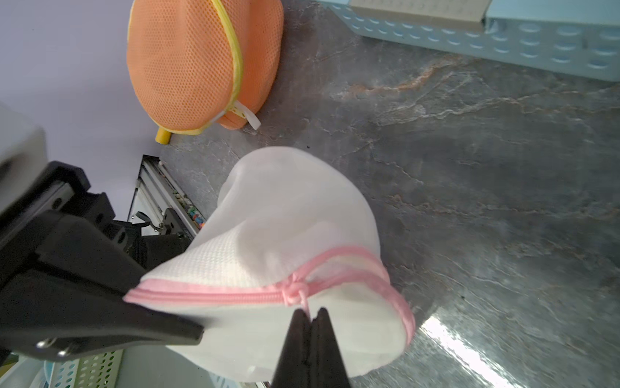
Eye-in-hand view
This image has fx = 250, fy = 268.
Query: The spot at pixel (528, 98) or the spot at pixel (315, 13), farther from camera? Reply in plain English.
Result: I think the spot at pixel (315, 13).
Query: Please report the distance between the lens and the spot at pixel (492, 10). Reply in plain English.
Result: Around 10.6 cm.
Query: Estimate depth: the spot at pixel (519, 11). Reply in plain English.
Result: Depth: 10.0 cm.
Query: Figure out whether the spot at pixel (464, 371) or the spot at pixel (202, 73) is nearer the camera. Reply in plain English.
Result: The spot at pixel (464, 371) is in front.
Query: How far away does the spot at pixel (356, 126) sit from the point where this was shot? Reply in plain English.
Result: Roughly 23.8 cm.
